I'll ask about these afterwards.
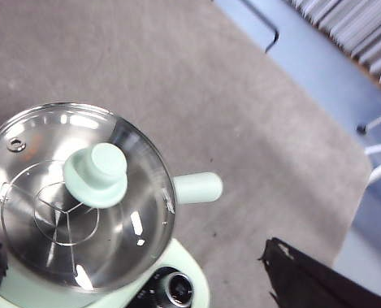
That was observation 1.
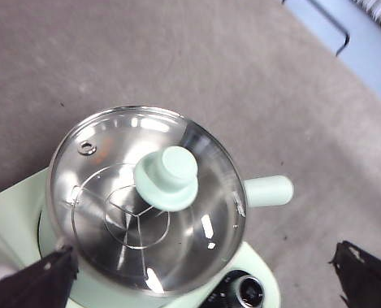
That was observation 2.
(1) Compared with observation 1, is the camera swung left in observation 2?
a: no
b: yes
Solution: b
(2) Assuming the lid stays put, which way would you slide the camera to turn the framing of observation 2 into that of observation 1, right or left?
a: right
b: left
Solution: a
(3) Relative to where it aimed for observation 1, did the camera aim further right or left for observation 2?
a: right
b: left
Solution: b
